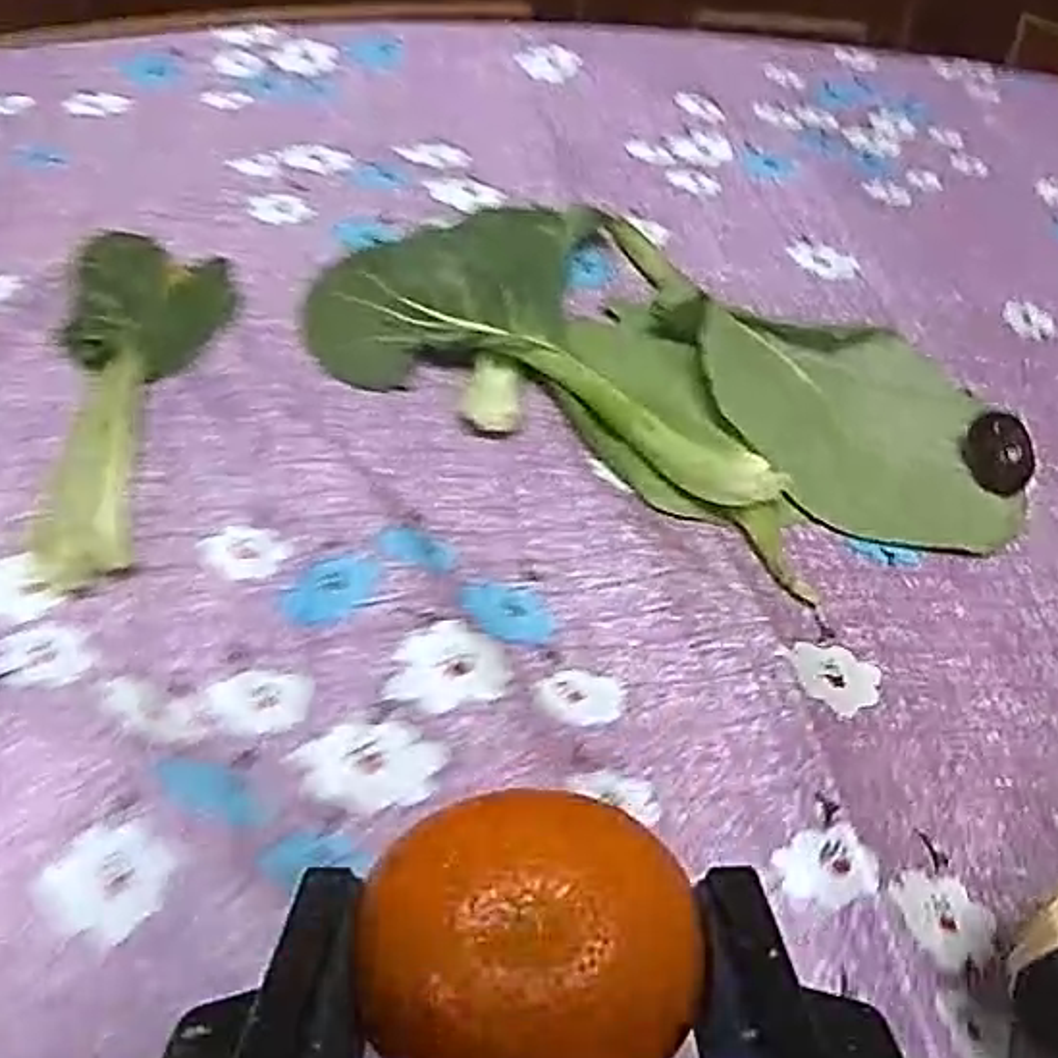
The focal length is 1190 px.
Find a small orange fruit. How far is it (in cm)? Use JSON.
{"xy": [530, 951], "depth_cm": 10.2}
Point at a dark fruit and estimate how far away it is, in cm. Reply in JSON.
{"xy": [1001, 455], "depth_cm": 31.6}
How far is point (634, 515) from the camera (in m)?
0.29
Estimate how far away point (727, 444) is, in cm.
30.7
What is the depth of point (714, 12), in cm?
120.5
